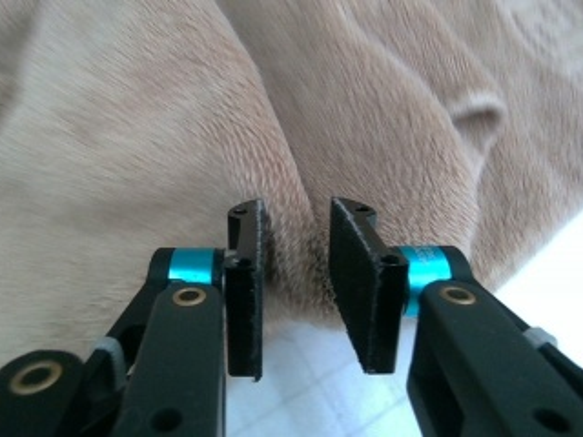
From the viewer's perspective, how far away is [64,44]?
0.529ft

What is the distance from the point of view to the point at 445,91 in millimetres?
178

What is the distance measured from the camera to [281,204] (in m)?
0.12

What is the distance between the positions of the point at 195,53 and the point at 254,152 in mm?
54

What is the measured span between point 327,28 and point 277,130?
0.207ft

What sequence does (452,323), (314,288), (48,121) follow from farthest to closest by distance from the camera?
1. (48,121)
2. (314,288)
3. (452,323)

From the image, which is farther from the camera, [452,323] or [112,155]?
[112,155]

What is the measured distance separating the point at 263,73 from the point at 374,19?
0.188 ft

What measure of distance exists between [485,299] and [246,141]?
8.5 cm

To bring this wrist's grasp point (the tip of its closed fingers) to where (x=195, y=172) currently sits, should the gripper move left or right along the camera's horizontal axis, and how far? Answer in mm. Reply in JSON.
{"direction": "left", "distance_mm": 31}

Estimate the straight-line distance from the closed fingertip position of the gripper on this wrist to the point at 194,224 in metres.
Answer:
0.04

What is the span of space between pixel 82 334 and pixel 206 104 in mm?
86

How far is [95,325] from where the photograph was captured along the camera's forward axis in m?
0.11

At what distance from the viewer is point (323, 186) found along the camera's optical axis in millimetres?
148

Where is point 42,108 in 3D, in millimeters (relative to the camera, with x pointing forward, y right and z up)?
(155, -103, 46)

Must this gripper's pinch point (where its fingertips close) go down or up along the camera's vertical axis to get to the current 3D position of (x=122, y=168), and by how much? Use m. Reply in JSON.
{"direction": "up", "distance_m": 0.025}

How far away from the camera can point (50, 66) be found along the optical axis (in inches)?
6.27

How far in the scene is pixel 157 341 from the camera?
5.9 centimetres

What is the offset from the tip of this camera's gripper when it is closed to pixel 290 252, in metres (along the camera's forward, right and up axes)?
(0.007, 0.001, -0.004)

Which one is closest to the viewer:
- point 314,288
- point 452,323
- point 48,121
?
point 452,323

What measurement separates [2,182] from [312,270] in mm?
130

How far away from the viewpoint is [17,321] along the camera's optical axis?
0.383ft

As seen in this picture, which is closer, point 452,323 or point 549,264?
point 452,323

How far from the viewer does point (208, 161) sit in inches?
5.19

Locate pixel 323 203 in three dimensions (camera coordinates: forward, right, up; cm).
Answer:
(14.4, 1.1, 0.6)

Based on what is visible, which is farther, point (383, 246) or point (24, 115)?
point (24, 115)

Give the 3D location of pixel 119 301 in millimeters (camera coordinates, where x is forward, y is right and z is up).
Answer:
(119, -54, -26)
